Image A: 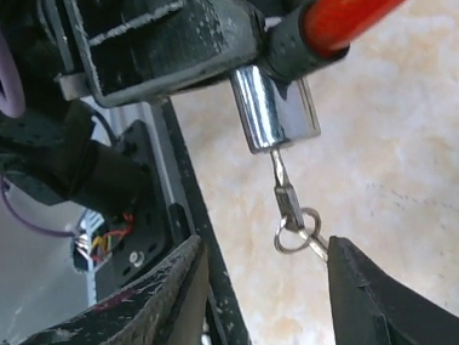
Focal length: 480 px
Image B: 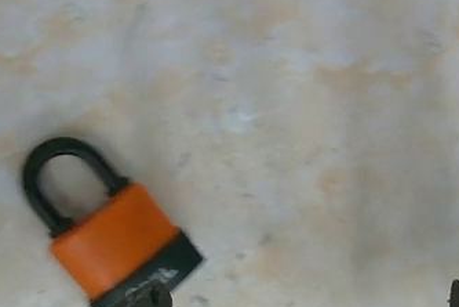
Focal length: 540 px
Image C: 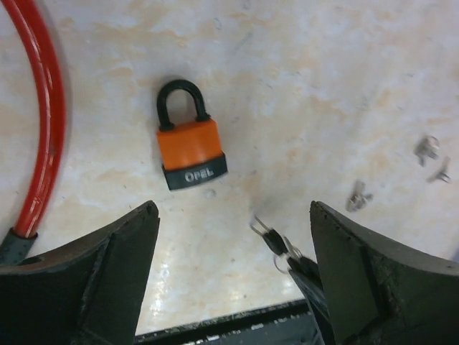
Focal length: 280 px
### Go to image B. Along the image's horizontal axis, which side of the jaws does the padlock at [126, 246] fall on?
Left.

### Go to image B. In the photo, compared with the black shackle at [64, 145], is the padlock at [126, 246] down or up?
Down.

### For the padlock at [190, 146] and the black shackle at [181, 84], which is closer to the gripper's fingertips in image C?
The padlock.

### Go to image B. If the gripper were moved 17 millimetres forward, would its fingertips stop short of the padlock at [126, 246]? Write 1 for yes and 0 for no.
1

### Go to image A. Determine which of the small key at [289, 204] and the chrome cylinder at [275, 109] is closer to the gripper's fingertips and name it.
The small key.

